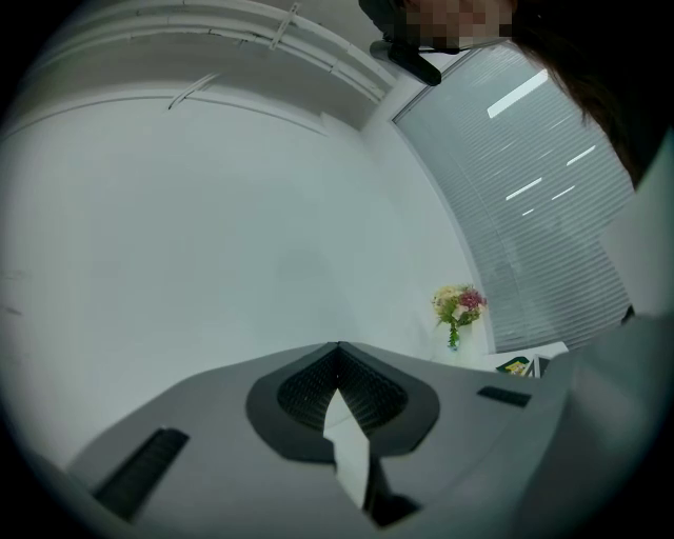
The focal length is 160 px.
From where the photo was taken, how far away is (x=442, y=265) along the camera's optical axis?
69.9 centimetres

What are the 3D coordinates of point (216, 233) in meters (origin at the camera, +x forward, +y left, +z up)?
(0.354, 0.315, 0.091)

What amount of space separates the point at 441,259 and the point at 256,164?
90.7 centimetres

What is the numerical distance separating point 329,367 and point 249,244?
0.40 m

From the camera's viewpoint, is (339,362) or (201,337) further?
(201,337)

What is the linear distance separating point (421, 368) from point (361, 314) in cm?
47.8

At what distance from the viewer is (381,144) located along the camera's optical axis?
1005 millimetres

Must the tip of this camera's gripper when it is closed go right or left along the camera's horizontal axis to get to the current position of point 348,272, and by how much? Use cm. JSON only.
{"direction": "right", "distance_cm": 3.2}

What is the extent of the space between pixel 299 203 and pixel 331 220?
0.13 meters

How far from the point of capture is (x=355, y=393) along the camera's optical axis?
84 millimetres

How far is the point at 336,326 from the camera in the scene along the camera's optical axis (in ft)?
1.52

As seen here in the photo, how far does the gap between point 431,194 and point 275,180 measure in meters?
0.77

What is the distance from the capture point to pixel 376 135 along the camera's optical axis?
40.99 inches

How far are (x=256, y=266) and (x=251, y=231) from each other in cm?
10.8

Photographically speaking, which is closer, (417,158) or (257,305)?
(257,305)

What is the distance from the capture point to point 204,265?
1.042 ft

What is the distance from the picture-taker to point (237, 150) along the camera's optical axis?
45.6 cm

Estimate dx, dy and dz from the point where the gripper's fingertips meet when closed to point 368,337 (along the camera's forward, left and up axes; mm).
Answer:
(403, -99, -186)

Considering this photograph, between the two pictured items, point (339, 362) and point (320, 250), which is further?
point (320, 250)

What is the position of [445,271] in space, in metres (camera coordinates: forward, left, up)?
(0.685, -0.531, -0.016)

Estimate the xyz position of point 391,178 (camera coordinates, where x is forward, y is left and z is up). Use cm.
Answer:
(95.1, -36.4, 59.9)

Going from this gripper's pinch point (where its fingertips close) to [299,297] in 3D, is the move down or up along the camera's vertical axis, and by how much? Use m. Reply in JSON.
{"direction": "down", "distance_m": 0.029}

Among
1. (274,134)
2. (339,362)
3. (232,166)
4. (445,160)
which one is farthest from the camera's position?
(445,160)

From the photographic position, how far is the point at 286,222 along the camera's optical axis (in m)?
0.49

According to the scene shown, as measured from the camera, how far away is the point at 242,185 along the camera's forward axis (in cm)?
43.3

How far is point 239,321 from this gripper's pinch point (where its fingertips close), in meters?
0.33

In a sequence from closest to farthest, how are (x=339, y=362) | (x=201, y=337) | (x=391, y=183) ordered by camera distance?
(x=339, y=362) < (x=201, y=337) < (x=391, y=183)
